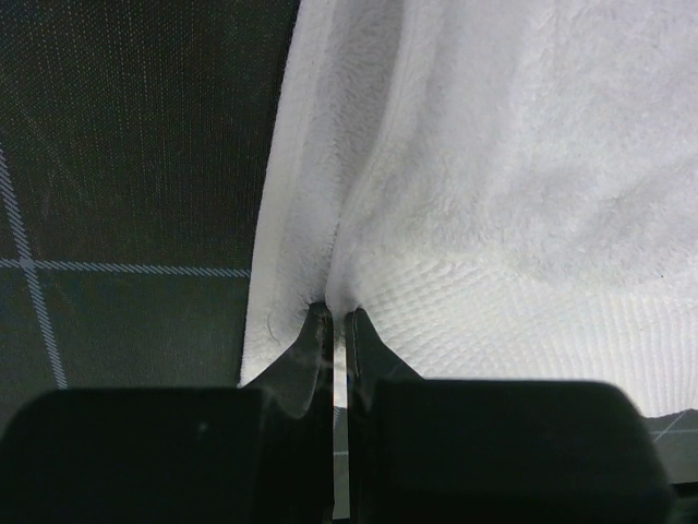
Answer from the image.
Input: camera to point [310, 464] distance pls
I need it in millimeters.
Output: Roughly 55 millimeters.
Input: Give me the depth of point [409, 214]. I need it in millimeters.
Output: Roughly 125 millimeters from the viewpoint.
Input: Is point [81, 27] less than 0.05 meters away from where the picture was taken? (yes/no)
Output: No.
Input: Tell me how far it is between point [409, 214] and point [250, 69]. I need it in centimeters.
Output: It comes to 5.7 centimeters.
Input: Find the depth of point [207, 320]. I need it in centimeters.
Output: Maybe 14.5 centimeters.
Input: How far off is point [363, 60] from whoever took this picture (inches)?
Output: Roughly 4.2 inches from the viewpoint.
